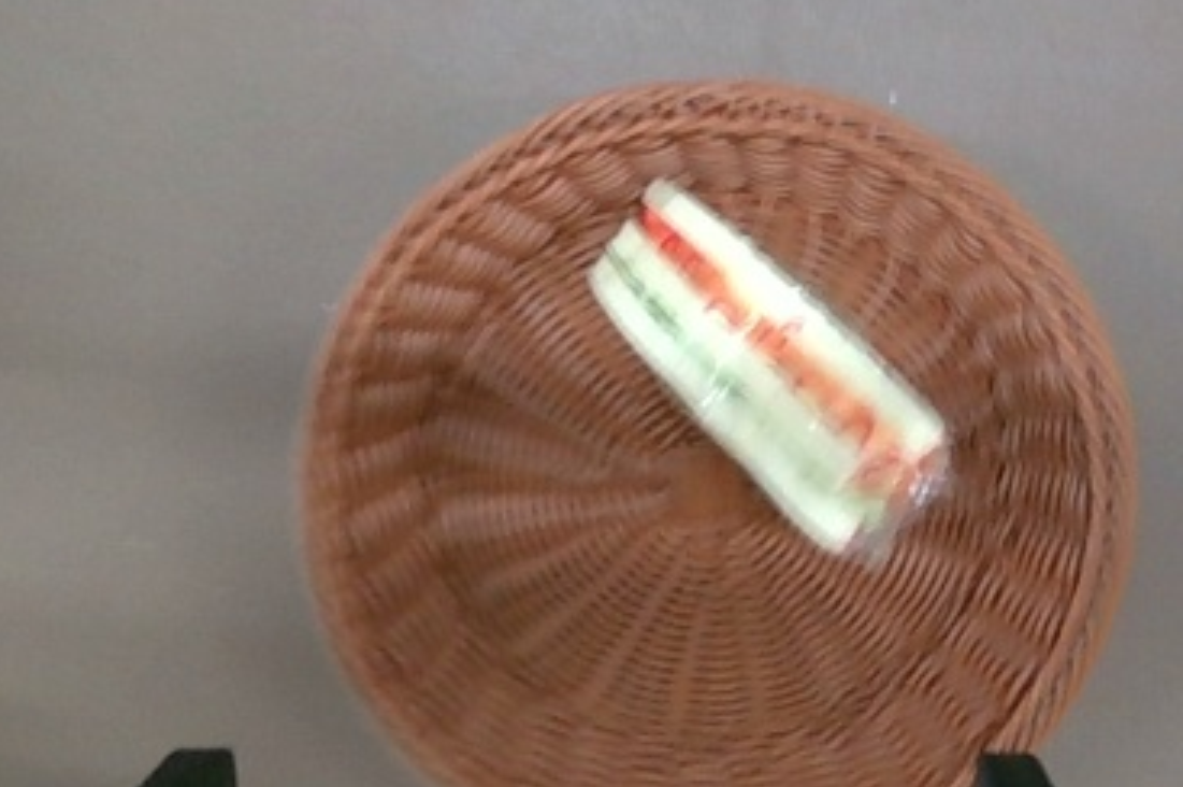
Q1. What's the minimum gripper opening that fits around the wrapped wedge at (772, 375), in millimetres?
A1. 52

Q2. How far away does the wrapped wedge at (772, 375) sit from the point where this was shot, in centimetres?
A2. 38.5

